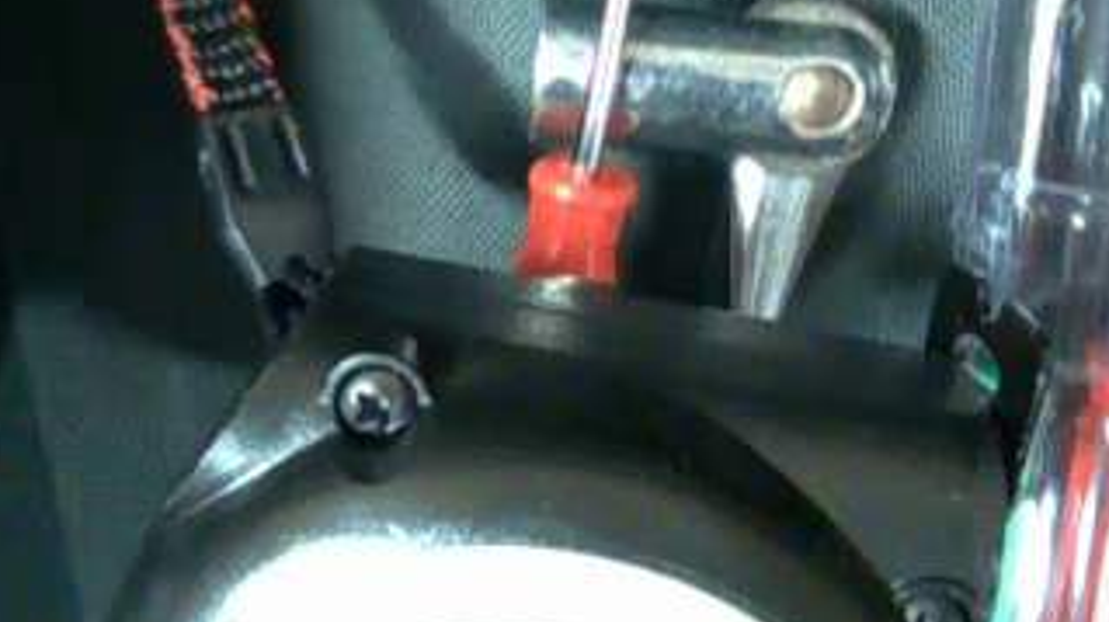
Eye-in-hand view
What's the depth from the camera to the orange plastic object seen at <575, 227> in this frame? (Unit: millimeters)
About 113 millimeters
